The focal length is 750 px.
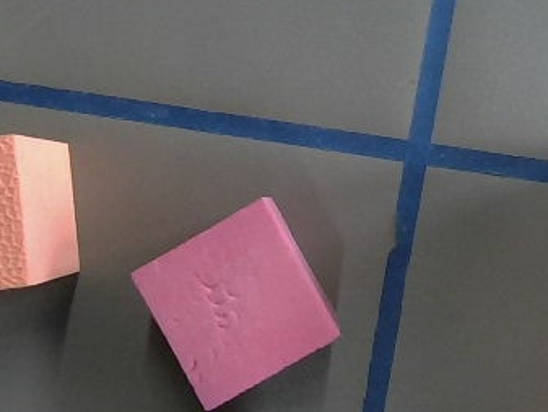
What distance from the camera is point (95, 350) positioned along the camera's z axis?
0.35m

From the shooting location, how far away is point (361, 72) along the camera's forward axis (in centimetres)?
33.9

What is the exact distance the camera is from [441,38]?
336mm

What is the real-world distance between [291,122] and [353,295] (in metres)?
0.08

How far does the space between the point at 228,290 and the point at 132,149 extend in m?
0.10

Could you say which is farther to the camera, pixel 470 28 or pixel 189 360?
pixel 470 28

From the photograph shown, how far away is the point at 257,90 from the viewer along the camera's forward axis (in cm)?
34.2

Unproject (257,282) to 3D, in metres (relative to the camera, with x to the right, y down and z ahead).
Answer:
(-0.006, 0.029, 0.287)

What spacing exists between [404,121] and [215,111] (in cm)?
8.5

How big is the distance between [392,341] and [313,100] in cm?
11.5

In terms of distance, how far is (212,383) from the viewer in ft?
0.94

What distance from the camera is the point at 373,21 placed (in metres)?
0.34

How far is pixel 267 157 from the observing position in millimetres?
343

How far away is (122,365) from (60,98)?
0.419ft

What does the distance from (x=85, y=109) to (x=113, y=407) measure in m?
0.14

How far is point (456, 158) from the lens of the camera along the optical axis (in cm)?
33.7

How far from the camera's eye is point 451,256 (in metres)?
0.34

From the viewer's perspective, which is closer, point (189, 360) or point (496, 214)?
point (189, 360)

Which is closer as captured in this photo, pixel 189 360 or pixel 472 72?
pixel 189 360

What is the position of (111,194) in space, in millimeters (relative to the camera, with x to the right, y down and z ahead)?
(-76, -5, 348)

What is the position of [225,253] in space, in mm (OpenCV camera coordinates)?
(-19, 18, 287)
